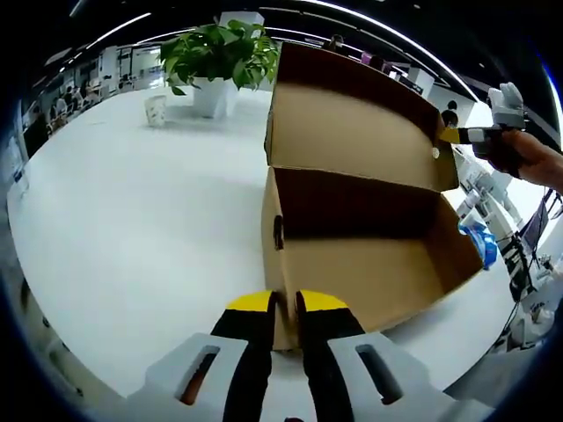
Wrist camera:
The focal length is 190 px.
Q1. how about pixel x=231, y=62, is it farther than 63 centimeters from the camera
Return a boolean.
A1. False

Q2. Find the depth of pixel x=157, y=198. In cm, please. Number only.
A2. 22.7

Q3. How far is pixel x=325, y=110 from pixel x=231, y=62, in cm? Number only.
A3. 32.0

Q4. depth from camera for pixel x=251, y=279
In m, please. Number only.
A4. 0.184

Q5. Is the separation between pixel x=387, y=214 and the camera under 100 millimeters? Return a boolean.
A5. False

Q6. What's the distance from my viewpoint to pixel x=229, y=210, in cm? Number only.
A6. 24.3

